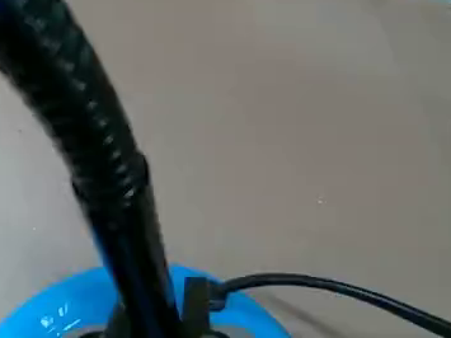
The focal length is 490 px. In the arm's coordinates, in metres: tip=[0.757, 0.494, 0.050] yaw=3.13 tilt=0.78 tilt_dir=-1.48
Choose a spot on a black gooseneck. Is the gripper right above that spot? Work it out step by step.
Black gooseneck: pixel (42, 74)
Where the gripper would land: (184, 333)
Offset right in the picture ~ 0.004 m
Offset up in the picture ~ -0.015 m (measured in the arm's xy plane; from this camera angle, the point appears above the landing spot)
Picture right, in the arm's axes = (cos(yaw), sin(yaw)) = (cos(3.13), sin(3.13)) = (-1.000, 0.012)
Picture up, in the arm's axes = (-sin(yaw), cos(yaw)) = (-0.012, -1.000)
Move = offset right * picture right + offset up * picture up = 0.004 * (-1.000, 0.012) + (-0.015) * (-0.012, -1.000) = (-0.004, 0.015) m
Target = tip + move = (0.757, 0.494) + (-0.004, 0.015) = (0.753, 0.509) m
Length of the move = sqrt((-0.004)**2 + 0.015**2) = 0.016 m
Lined up (within 0.02 m)? 0.016 < 0.02, so yes
